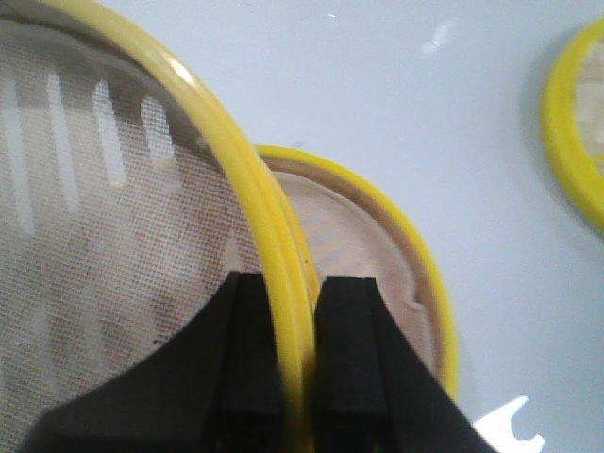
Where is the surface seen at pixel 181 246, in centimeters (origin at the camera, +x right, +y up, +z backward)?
(-3.7, -1.3, -14.0)

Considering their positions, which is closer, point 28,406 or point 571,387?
point 28,406

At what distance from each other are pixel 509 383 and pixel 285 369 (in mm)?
245

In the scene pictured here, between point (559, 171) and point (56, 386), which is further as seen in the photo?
point (559, 171)

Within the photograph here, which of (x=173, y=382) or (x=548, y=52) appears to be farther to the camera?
(x=548, y=52)

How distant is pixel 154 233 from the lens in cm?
14.3

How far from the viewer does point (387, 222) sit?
0.27 m

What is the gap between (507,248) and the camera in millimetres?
310

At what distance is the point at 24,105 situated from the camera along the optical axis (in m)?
0.15

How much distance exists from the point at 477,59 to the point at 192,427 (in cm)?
36.8

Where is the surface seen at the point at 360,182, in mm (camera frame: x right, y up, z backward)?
(33, 13, -267)

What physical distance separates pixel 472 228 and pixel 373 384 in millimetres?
260

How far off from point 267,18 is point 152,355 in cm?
34.6

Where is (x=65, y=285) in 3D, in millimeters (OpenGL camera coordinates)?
(-74, -25, -145)

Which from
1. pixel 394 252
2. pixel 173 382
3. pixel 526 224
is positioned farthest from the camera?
pixel 526 224

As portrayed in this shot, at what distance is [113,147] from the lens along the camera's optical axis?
0.15 m

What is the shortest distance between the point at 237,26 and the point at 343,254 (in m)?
0.21

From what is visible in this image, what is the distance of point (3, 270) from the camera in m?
0.15

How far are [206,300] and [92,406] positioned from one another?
7.2cm

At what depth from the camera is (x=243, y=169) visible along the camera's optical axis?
97 mm

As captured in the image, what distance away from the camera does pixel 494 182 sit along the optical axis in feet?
1.07

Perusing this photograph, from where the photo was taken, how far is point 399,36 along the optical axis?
0.37m

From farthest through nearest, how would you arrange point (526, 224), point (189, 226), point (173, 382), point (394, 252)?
point (526, 224)
point (394, 252)
point (189, 226)
point (173, 382)
